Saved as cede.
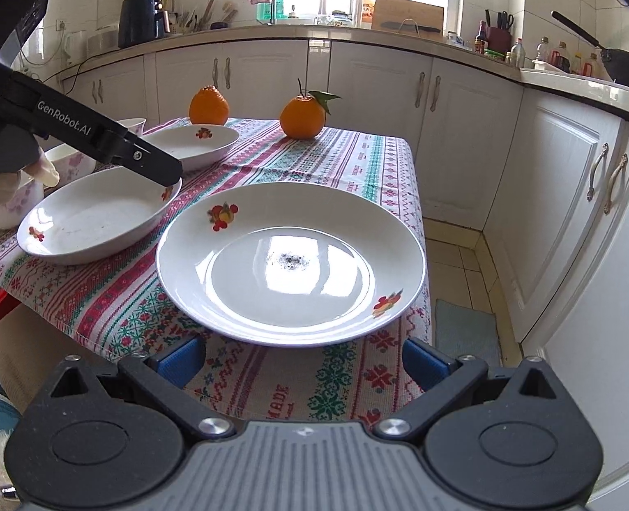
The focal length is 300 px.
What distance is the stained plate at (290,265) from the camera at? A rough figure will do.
227 mm from the camera.

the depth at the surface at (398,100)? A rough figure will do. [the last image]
That's 1029 mm.

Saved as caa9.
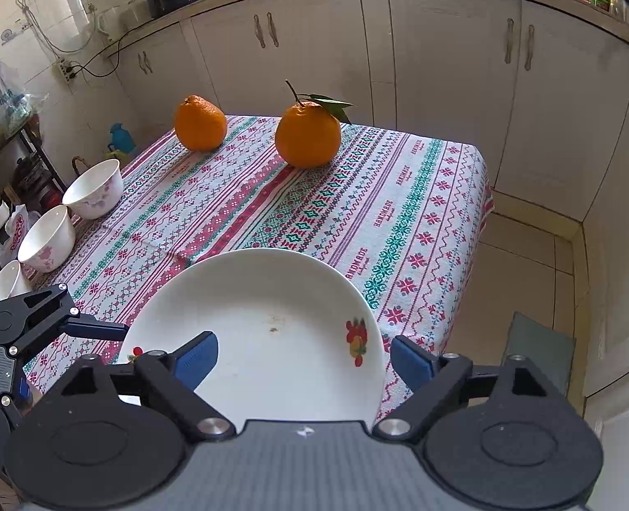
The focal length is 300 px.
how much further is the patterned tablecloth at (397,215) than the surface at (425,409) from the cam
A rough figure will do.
Around 239 mm deeper.

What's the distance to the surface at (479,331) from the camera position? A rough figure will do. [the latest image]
Looks like 749 mm.

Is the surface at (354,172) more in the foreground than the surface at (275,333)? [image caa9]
no

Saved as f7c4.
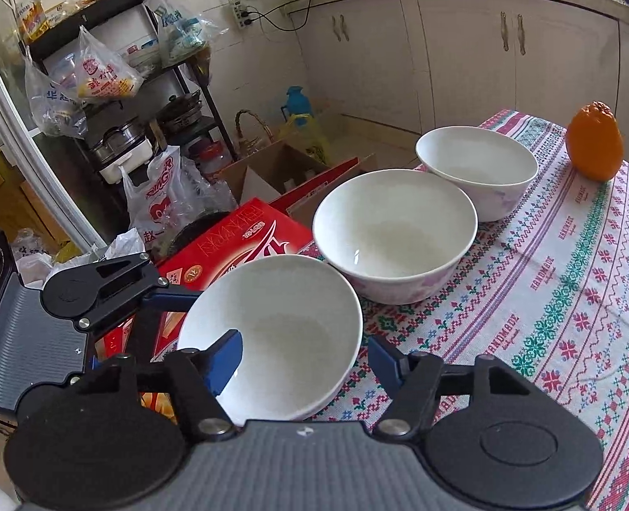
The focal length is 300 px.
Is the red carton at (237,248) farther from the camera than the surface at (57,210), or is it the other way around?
The surface at (57,210), it's more distant.

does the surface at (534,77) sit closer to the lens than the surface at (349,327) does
no

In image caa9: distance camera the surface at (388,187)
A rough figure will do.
Estimated at 328 mm.

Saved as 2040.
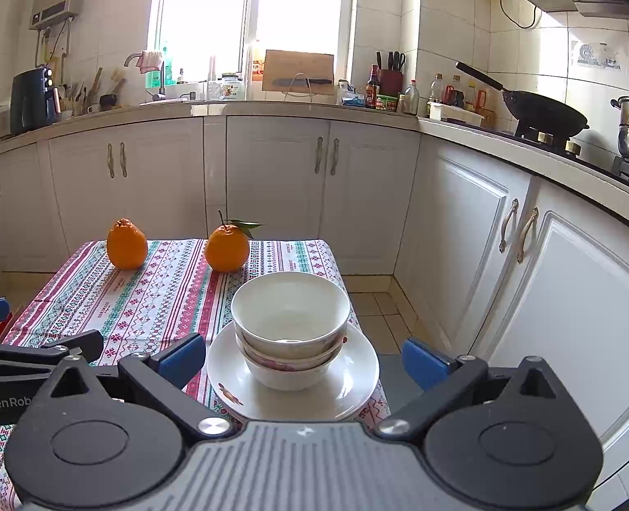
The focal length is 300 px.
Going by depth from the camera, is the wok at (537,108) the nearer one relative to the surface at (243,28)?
yes

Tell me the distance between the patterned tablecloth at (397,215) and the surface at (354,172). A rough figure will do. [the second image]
Roughly 88 mm in a straight line.

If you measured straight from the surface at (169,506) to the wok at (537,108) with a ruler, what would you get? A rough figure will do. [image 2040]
Around 1021 mm, point to point.

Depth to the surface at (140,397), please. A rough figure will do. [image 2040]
The camera is 64 mm from the surface at (140,397).

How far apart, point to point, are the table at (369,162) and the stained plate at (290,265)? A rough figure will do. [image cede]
About 293 mm, straight-line.

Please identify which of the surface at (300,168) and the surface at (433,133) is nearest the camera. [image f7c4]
the surface at (433,133)

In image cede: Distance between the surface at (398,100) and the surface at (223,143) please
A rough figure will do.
About 860 mm.

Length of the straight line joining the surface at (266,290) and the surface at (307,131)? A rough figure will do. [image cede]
My estimate is 390 mm.

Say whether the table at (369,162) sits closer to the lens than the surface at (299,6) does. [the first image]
yes

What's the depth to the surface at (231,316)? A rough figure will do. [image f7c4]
193 mm or so.

